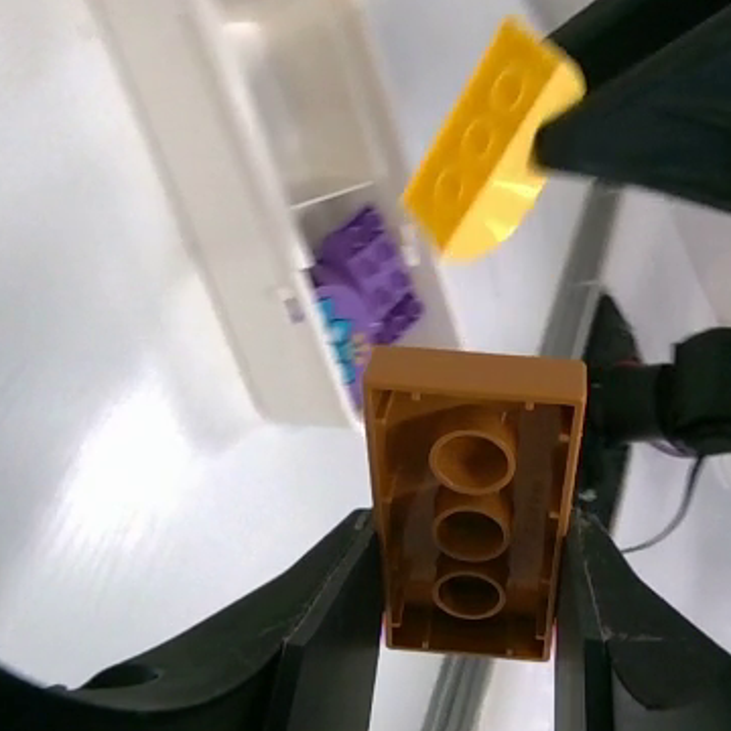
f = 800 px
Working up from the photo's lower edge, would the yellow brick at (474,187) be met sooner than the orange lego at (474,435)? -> no
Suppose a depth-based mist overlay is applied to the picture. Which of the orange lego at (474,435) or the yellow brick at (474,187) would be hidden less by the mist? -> the orange lego
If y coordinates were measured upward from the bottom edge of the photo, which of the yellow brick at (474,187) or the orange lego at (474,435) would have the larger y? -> the yellow brick
